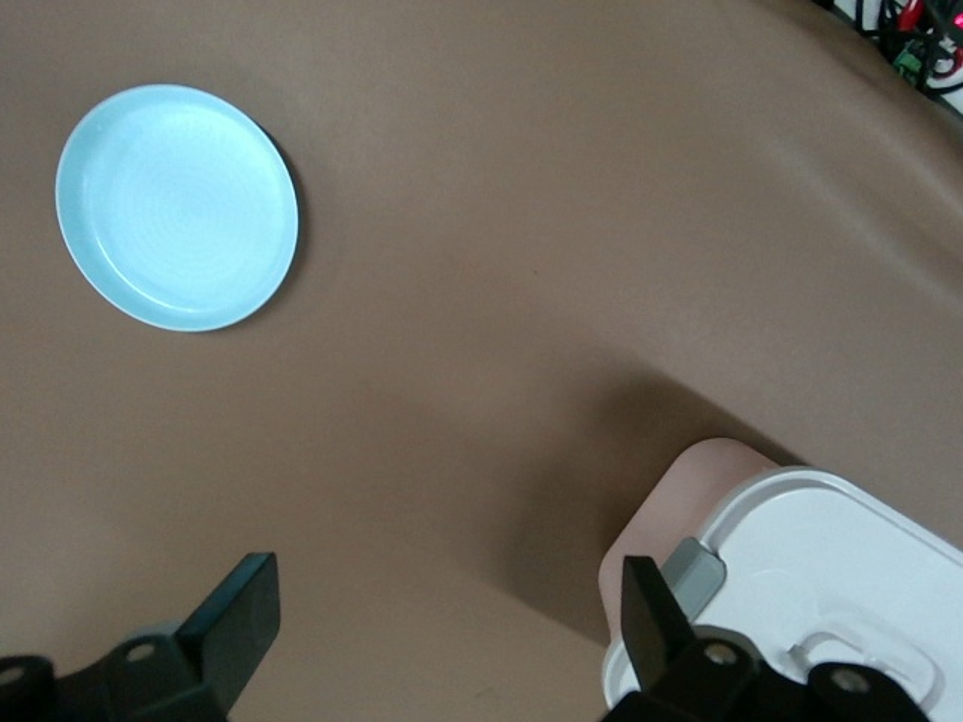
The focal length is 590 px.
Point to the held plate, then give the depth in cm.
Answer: I don't see any held plate in this image.
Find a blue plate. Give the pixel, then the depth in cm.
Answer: x=178, y=205, 46 centimeters
